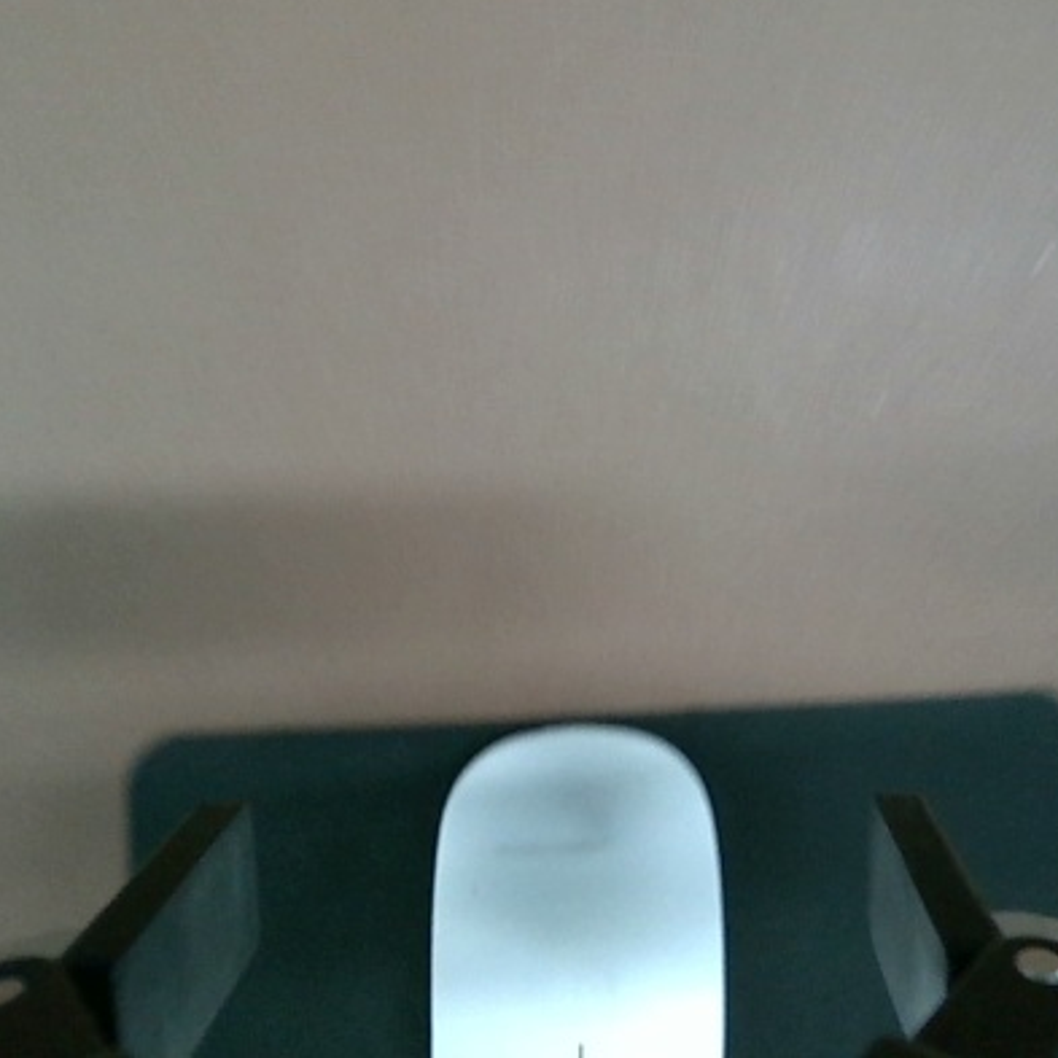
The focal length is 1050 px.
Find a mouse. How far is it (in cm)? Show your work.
Pixel: (580, 897)
Opposite edges: (434, 891), (720, 891)
Apparent span = 720 - 434 = 286 px
Real span: about 5.6 cm
Depth = focal length * real span / apparent span = 1050 * 5.6 / 286 = 20.6 cm
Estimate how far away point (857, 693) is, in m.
0.231
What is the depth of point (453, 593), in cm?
21.9
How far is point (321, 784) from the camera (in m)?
0.218
